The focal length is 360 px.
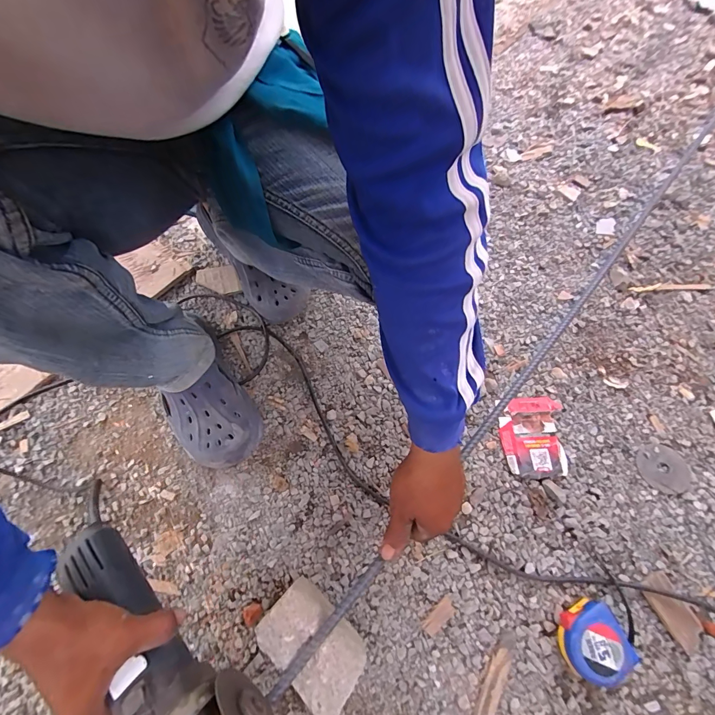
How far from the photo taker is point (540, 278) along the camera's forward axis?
631mm

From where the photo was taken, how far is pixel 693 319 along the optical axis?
592 millimetres

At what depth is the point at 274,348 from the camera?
58.3 cm

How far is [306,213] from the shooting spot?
1.163 ft

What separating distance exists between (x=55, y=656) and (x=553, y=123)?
1.100 m

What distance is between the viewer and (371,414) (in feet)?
1.770

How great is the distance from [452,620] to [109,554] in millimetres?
384

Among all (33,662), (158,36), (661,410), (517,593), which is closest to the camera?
(158,36)

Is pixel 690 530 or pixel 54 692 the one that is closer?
pixel 54 692

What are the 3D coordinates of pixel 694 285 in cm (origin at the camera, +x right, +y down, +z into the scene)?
(56.5, -12.1, 61.2)

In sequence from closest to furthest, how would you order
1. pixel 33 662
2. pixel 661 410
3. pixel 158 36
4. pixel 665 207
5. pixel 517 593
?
pixel 158 36 < pixel 33 662 < pixel 517 593 < pixel 661 410 < pixel 665 207

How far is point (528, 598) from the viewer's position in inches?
17.21

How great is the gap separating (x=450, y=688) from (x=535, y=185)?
814 mm

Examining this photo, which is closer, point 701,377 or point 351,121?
point 351,121

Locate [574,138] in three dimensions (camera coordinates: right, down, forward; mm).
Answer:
(449, -451, 752)

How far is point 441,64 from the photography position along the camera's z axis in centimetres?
19.0

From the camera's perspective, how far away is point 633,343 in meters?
0.578

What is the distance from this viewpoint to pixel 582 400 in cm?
54.0

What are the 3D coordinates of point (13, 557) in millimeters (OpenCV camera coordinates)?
(-275, 160, 291)

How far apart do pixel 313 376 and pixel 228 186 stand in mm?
294

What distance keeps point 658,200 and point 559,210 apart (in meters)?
0.175

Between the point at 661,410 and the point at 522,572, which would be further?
the point at 661,410

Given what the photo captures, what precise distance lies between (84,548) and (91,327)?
0.229 meters
